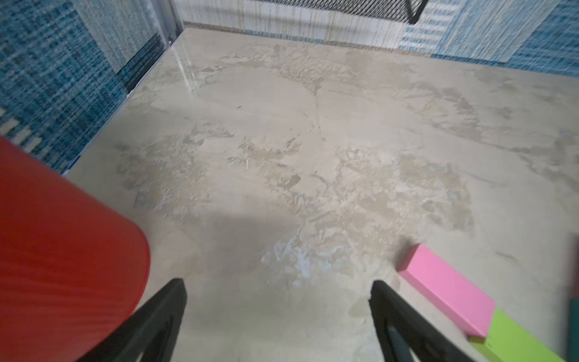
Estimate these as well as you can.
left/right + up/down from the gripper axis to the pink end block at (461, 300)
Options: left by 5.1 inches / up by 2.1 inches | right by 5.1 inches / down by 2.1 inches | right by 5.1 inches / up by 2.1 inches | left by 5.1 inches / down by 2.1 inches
right by 5.1 inches / down by 2.1 inches

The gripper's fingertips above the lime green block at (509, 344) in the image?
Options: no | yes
yes

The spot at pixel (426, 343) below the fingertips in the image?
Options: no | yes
yes

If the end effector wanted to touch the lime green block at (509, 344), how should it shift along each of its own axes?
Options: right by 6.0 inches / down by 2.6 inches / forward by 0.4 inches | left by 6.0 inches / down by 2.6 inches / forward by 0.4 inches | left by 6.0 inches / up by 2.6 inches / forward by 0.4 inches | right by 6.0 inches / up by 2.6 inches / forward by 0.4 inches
right by 6.0 inches / down by 2.6 inches / forward by 0.4 inches

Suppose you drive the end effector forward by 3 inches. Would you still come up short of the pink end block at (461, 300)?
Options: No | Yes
No

